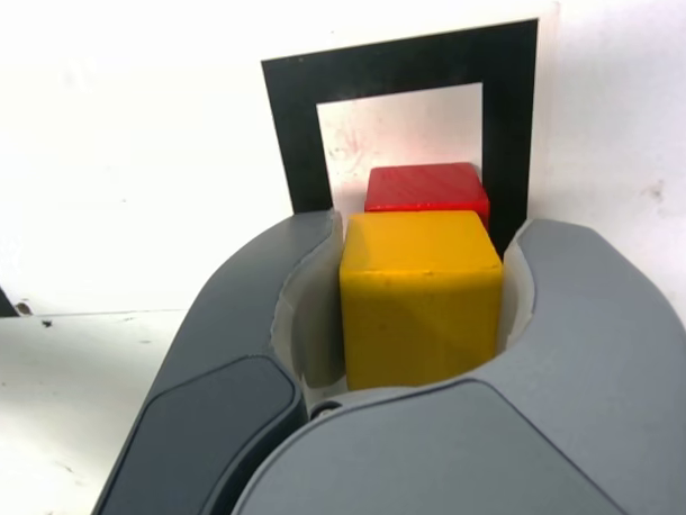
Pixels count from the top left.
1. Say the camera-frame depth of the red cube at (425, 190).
5.9 in
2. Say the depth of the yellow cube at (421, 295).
4.3 in
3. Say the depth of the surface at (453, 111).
6.4 in
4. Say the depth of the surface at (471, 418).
2.3 in
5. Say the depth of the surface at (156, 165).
7.4 in
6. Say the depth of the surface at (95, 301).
9.1 in
